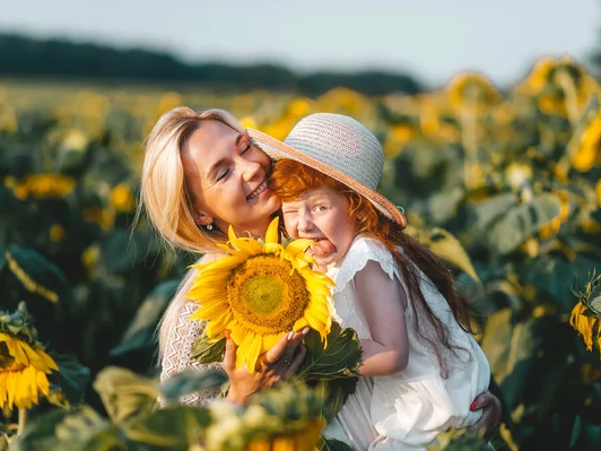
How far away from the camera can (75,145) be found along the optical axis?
525 cm

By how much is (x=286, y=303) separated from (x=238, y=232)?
2.11 feet

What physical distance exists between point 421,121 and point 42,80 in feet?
85.2

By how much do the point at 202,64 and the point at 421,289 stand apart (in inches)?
1524

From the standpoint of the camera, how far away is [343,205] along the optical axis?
1972 millimetres

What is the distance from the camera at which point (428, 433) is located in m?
1.90

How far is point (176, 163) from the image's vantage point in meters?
2.09

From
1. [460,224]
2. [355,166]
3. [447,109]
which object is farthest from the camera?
[447,109]

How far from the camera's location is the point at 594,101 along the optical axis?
12.5ft

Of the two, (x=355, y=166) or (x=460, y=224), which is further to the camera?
(x=460, y=224)

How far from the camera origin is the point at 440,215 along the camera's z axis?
3.84 meters

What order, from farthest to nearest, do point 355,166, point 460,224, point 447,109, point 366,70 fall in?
point 366,70 → point 447,109 → point 460,224 → point 355,166

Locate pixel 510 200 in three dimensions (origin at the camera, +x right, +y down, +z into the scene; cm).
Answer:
(72, -9, 327)

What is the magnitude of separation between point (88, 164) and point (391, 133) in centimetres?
214

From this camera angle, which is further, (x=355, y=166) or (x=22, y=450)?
(x=355, y=166)

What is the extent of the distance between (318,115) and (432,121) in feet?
18.0

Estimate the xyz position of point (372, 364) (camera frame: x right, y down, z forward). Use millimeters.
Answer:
(133, 257, 1764)

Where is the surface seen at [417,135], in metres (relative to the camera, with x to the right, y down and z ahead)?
(0.80, -0.62, 6.54)

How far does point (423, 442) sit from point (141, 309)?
1.66 meters

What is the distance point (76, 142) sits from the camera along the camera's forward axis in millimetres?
5270

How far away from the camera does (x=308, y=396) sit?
1162 mm

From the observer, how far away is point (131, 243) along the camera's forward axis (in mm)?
4188

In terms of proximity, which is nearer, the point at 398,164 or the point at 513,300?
the point at 513,300
